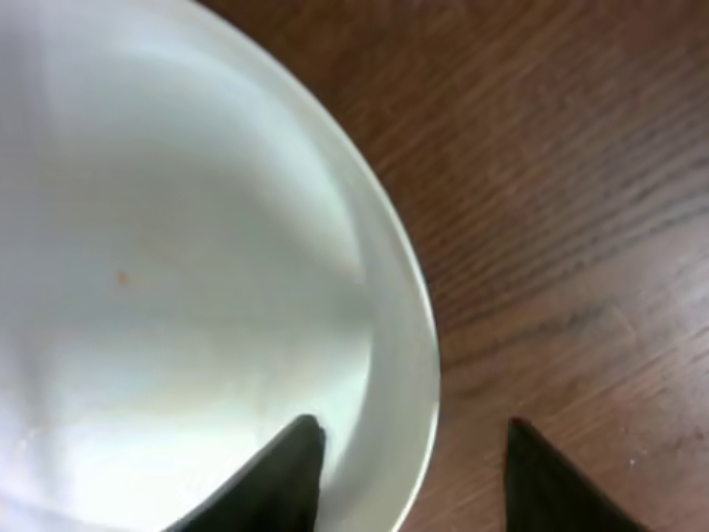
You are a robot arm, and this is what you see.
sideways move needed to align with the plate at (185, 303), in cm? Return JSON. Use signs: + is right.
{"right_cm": -6.2}
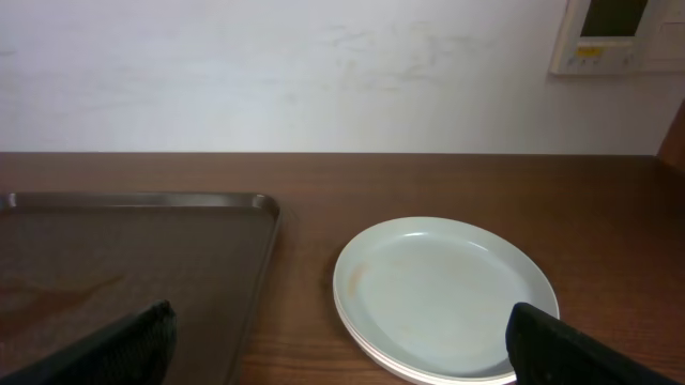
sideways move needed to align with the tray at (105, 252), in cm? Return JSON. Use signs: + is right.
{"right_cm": -26.1}
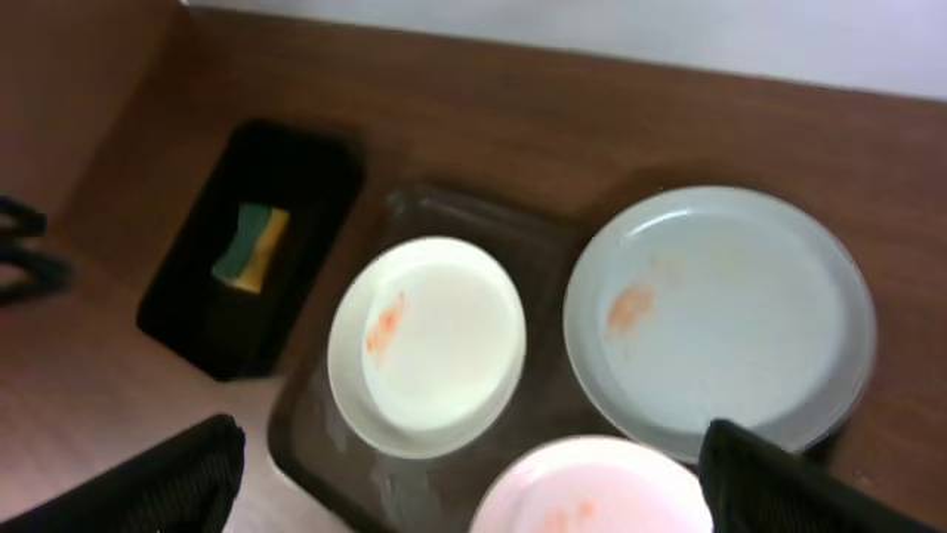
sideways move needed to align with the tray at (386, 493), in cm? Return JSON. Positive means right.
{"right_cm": -7.0}
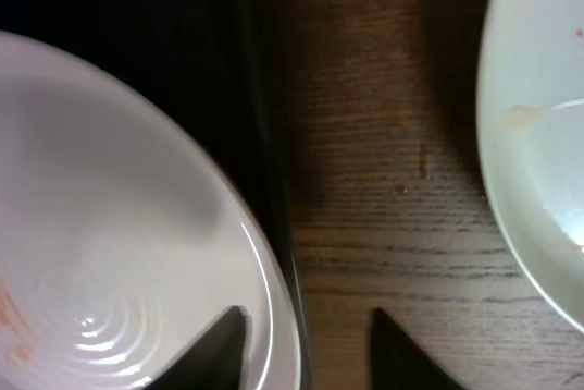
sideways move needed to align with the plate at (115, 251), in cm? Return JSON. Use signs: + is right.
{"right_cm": -7.7}
